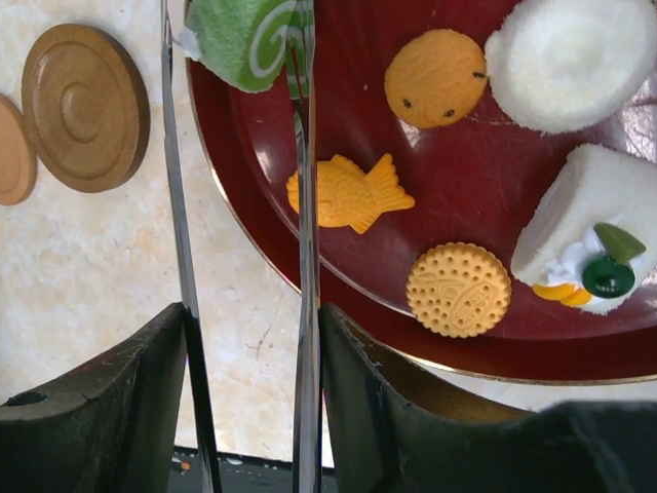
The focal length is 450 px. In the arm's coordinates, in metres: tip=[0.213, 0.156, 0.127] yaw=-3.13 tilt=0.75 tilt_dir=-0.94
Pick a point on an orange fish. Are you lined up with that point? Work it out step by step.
Orange fish: at (348, 193)
Spot straight below the gripper: (352, 238)
Gap right in the image ≈ 0.001 m
Gap up in the image ≈ 0.027 m
Image right, in the arm's axes = (cos(yaw), sin(yaw)) = (cos(-3.13), sin(-3.13)) = (-1.000, -0.012)
Image up, in the arm's axes = (-sin(yaw), cos(yaw)) = (0.012, -1.000)
Move = gap right · image right + gap up · image up = 0.001 · (-1.000, -0.012) + 0.027 · (0.012, -1.000) = (-0.001, -0.027) m
Target = tip + move = (0.213, 0.156) + (-0.001, -0.027) = (0.212, 0.129) m
Distance to move = √((-0.001)² + (-0.027)²) = 0.027 m
Lined up (within 0.02 m)? 0.027 ≥ 0.02, so no
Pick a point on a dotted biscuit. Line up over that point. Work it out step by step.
Dotted biscuit: at (458, 290)
Spot straight below the gripper: (352, 238)
Gap right in the image ≈ 0.057 m
Gap up in the image ≈ -0.017 m
Image right, in the arm's axes = (cos(yaw), sin(yaw)) = (cos(-3.13), sin(-3.13)) = (-1.000, -0.012)
Image up, in the arm's axes = (-sin(yaw), cos(yaw)) = (0.012, -1.000)
Move = gap right · image right + gap up · image up = 0.057 · (-1.000, -0.012) + (-0.017) · (0.012, -1.000) = (-0.057, 0.016) m
Target = tip + move = (0.213, 0.156) + (-0.057, 0.016) = (0.156, 0.172) m
Distance to move = √((-0.057)² + 0.016²) = 0.059 m
Lined up to begin with (within 0.02 m)? 0.059 ≥ 0.02, so no
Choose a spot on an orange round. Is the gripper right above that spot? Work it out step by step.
Orange round: at (435, 77)
Spot straight below the gripper: (352, 238)
Gap right in the image ≈ 0.036 m
Gap up in the image ≈ 0.081 m
Image right, in the arm's axes = (cos(yaw), sin(yaw)) = (cos(-3.13), sin(-3.13)) = (-1.000, -0.012)
Image up, in the arm's axes = (-sin(yaw), cos(yaw)) = (0.012, -1.000)
Move = gap right · image right + gap up · image up = 0.036 · (-1.000, -0.012) + 0.081 · (0.012, -1.000) = (-0.035, -0.081) m
Target = tip + move = (0.213, 0.156) + (-0.035, -0.081) = (0.178, 0.075) m
Distance to move = √((-0.035)² + (-0.081)²) = 0.088 m
Lined up (within 0.02 m)? 0.088 ≥ 0.02, so no
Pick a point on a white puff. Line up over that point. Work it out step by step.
White puff: at (574, 62)
Spot straight below the gripper: (352, 238)
Gap right in the image ≈ 0.086 m
Gap up in the image ≈ 0.083 m
Image right, in the arm's axes = (cos(yaw), sin(yaw)) = (cos(-3.13), sin(-3.13)) = (-1.000, -0.012)
Image up, in the arm's axes = (-sin(yaw), cos(yaw)) = (0.012, -1.000)
Move = gap right · image right + gap up · image up = 0.086 · (-1.000, -0.012) + 0.083 · (0.012, -1.000) = (-0.085, -0.084) m
Target = tip + move = (0.213, 0.156) + (-0.085, -0.084) = (0.128, 0.072) m
Distance to move = √((-0.085)² + (-0.084)²) = 0.120 m
Lined up to begin with (within 0.02 m)? 0.120 ≥ 0.02, so no
